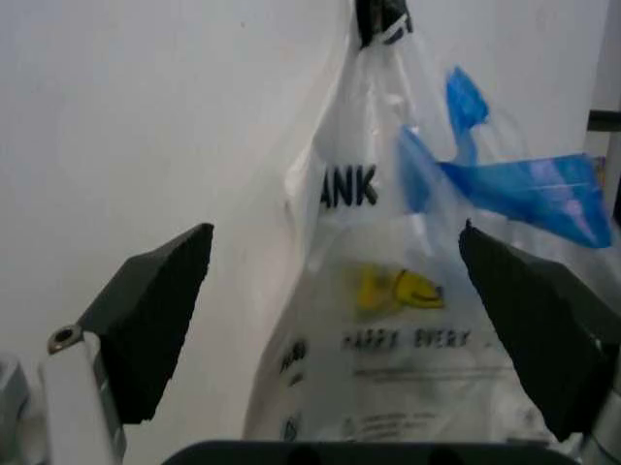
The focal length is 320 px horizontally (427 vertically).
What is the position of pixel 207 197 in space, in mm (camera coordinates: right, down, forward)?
(-91, -26, 281)

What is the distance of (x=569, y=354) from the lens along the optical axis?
7.7 centimetres

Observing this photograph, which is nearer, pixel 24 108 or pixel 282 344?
pixel 24 108

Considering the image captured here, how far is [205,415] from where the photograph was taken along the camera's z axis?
1.014ft

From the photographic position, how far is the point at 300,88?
11.98 inches

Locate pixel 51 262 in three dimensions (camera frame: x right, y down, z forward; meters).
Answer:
(-0.193, 0.015, 0.235)

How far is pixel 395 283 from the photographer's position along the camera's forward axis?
35.2 centimetres

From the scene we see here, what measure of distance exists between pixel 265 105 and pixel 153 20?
10.0 centimetres

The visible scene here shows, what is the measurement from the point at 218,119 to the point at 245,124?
0.077ft

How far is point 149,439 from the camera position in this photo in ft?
0.95

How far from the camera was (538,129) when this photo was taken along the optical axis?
0.50m

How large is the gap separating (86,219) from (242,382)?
17.9cm

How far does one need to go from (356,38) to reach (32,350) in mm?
341

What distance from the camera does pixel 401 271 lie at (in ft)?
1.15

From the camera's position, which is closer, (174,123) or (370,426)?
(174,123)

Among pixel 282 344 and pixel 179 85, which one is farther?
pixel 282 344

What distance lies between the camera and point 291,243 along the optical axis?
1.034ft

